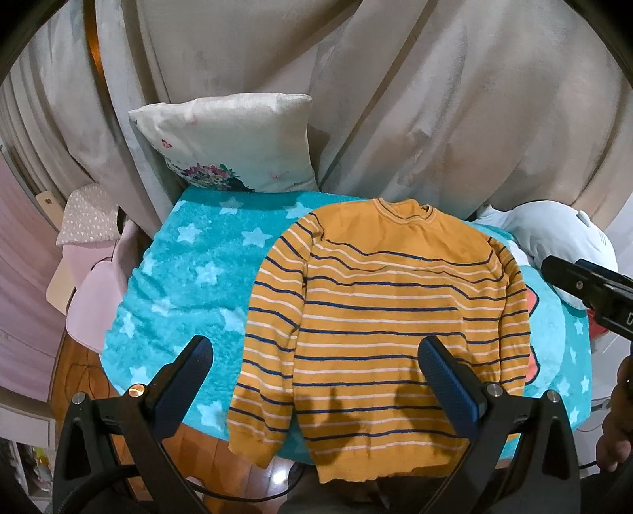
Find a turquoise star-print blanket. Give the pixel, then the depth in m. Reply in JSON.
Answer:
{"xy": [186, 277], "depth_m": 0.411}

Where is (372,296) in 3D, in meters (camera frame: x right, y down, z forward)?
(0.086, 0.047, 0.368)

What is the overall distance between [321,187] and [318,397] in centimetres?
46.3

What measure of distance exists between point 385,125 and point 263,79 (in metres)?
0.26

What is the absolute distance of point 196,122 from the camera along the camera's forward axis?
0.995 feet

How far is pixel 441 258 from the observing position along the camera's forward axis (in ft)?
1.37

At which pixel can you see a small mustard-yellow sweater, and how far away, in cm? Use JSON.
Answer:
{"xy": [392, 301], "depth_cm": 36.6}

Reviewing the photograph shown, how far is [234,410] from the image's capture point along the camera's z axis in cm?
29.2

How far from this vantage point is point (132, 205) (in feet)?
2.04

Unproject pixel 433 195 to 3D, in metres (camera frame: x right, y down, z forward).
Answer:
(0.274, -0.167, 0.508)

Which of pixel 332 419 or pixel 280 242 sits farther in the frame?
pixel 280 242

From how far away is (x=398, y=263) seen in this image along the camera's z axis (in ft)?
1.34

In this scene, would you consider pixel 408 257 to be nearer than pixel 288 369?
No

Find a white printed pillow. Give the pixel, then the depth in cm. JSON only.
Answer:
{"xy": [234, 142], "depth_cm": 33.6}

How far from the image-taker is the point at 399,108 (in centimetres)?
35.9

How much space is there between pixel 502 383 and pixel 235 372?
0.44 m

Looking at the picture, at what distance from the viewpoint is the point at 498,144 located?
0.34 metres

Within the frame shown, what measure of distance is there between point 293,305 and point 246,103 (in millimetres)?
303

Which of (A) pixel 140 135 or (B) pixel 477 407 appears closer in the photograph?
(B) pixel 477 407

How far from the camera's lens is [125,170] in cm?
50.1
